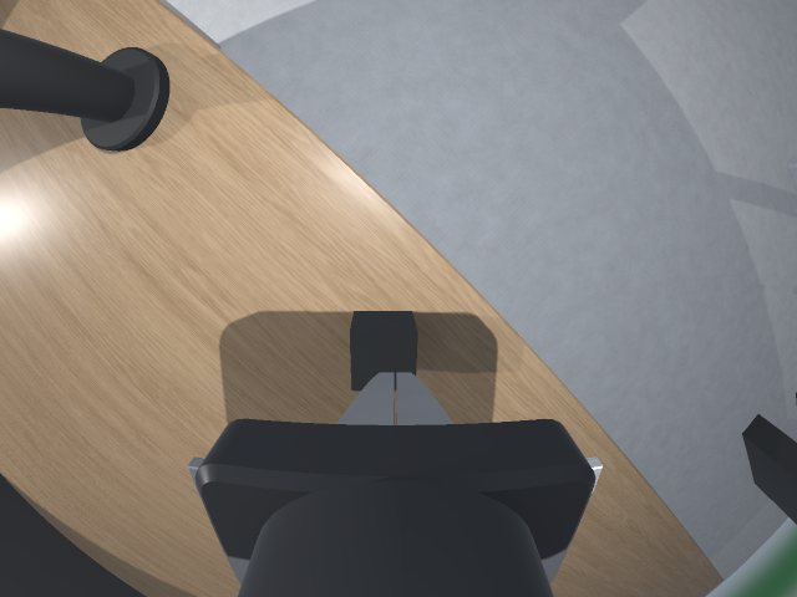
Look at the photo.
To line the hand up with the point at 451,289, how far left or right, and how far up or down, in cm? 4.4 cm to the right; 1.4 cm up
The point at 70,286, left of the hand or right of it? left
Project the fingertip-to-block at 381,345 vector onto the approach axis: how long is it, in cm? roughly 8.0 cm
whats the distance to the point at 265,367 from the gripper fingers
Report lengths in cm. roughly 17.2 cm
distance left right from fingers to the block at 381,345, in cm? 0.9 cm to the left
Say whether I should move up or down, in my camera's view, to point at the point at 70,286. up
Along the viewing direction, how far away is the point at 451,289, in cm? roughly 29.3 cm
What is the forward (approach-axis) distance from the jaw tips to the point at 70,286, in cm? roughly 11.3 cm
